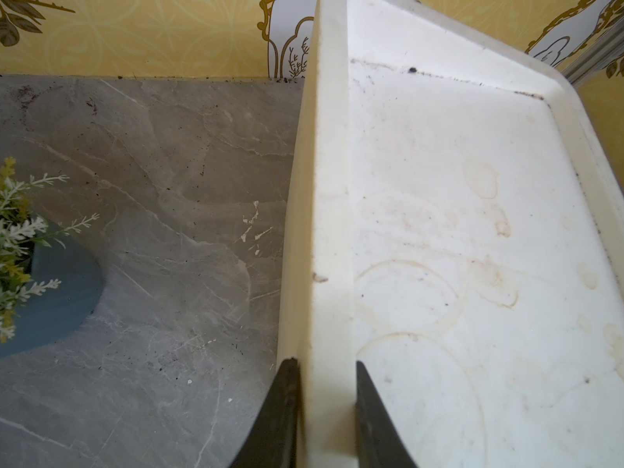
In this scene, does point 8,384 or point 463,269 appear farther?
point 8,384

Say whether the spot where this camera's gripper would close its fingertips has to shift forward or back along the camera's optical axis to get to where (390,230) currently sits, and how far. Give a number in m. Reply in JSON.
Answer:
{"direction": "forward", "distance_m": 0.034}

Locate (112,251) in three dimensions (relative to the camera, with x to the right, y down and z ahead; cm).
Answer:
(-23.8, 2.0, 31.7)

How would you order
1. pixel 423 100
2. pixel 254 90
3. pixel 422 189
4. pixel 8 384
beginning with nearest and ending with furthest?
pixel 422 189
pixel 423 100
pixel 8 384
pixel 254 90

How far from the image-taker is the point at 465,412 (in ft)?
0.371

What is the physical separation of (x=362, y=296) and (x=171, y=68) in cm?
45.5

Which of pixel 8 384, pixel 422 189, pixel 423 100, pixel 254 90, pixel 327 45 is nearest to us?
pixel 327 45

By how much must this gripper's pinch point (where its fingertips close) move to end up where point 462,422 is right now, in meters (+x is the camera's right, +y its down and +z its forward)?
(0.063, 0.027, 0.016)

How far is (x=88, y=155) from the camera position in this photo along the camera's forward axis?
34.9cm

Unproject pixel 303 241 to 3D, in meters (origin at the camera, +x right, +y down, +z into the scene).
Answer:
(-0.003, 0.002, 0.099)

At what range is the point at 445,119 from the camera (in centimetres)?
16.4

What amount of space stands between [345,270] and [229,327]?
0.267 meters

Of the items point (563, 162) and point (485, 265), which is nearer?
point (485, 265)

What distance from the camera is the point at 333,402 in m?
0.075

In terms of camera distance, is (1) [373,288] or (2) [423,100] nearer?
(1) [373,288]

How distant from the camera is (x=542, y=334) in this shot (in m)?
0.134

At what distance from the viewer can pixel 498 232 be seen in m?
0.147

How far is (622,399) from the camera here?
13.4 cm

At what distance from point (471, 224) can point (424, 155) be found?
4.5 cm

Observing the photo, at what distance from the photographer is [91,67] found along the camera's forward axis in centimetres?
38.0

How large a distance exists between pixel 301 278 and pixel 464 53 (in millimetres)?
177

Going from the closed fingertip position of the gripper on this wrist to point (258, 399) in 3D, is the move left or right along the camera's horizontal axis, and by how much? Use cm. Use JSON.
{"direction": "left", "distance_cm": 6.1}

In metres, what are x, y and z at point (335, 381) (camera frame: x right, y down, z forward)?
(0.007, 0.040, 0.076)

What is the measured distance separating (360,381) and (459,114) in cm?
16.8

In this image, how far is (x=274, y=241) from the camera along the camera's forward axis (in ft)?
1.163

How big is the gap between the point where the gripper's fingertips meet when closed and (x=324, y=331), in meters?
0.026

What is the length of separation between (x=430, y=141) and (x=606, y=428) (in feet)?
0.526
